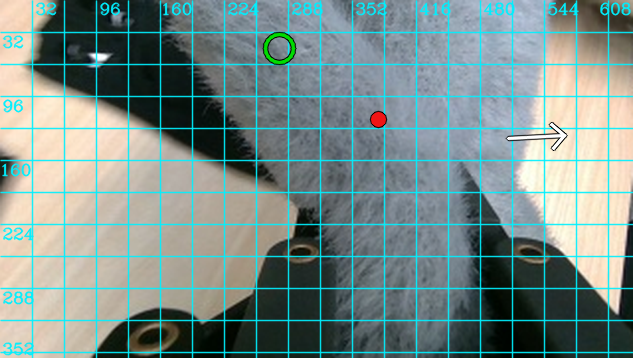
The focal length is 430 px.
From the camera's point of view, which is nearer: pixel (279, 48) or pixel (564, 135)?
pixel (279, 48)

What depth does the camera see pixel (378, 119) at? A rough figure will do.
approx. 8 centimetres

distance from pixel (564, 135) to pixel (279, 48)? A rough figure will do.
approx. 29 centimetres

